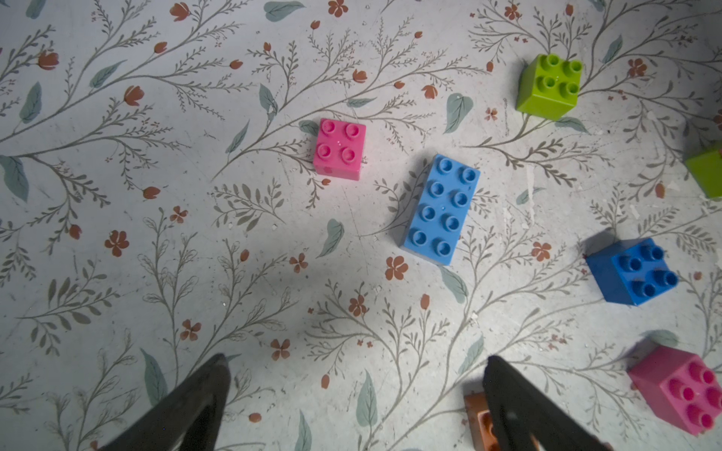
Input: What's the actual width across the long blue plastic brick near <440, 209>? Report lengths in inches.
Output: About 1.2 inches.
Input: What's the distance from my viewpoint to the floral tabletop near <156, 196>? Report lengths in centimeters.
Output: About 18.3 centimeters.
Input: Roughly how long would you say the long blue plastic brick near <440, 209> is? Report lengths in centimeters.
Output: About 6.4 centimeters.
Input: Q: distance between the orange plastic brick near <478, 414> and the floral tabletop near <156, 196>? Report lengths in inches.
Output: About 9.9 inches.
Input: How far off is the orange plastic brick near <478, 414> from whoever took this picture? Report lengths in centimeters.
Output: About 15.0 centimeters.
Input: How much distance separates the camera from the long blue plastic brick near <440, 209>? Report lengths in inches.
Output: About 6.4 inches.
